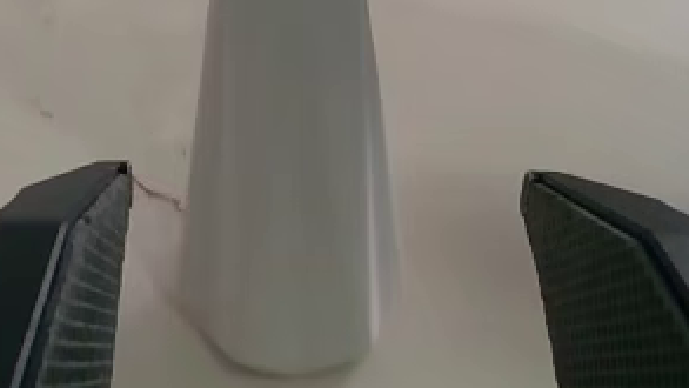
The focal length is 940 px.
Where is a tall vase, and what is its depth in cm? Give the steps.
Pixel: (290, 241)
Opposite edges: (194, 150), (384, 150)
Apparent size = 384 − 194 = 190 px
Physical size ≈ 5.7 cm
Distance = focal length × physical size / apparent size = 940 × 5.7 / 190 = 28.2 cm
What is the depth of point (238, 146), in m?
0.267
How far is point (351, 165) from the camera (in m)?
0.274
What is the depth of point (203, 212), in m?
0.287
